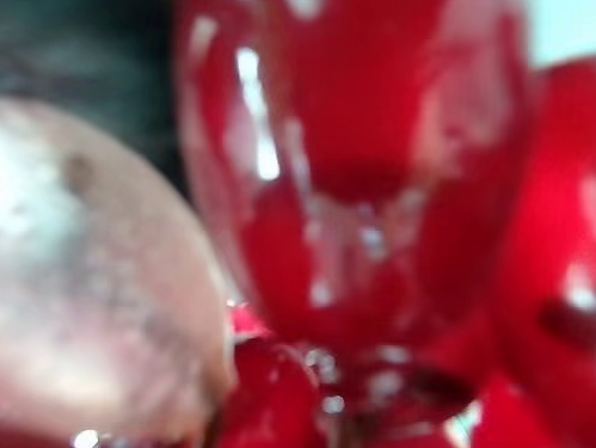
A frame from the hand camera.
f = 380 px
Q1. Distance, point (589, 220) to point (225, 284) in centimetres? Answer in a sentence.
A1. Point (589, 220) and point (225, 284) are 6.1 cm apart.

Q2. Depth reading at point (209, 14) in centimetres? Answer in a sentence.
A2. The distance from the camera to point (209, 14) is 5.4 cm.

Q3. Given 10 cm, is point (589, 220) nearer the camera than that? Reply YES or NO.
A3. YES

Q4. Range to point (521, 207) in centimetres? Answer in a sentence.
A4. Point (521, 207) is at a depth of 7.1 cm.

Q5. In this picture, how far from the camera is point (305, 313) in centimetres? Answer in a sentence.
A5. From where the picture was taken, point (305, 313) is about 6.0 cm away.

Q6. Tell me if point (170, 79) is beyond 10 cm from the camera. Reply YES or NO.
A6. NO

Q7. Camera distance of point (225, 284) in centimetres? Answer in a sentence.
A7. From the viewpoint of this photo, point (225, 284) is 6.4 cm away.

